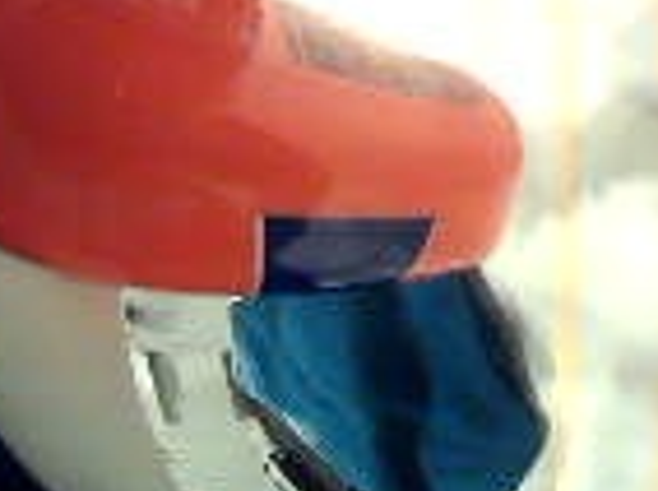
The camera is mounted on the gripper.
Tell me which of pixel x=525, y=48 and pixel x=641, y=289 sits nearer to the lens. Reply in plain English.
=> Of pixel x=525, y=48 and pixel x=641, y=289, the camera is closer to pixel x=641, y=289.
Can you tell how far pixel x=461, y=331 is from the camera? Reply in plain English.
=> The camera is separated from pixel x=461, y=331 by 22.0 cm.
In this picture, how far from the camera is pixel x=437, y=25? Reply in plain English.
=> The camera sees pixel x=437, y=25 at a depth of 23.2 cm.
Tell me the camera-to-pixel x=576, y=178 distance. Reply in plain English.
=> Pixel x=576, y=178 is at a depth of 15.8 cm.
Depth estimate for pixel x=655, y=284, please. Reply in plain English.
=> Pixel x=655, y=284 appears at a camera distance of 13.4 cm.
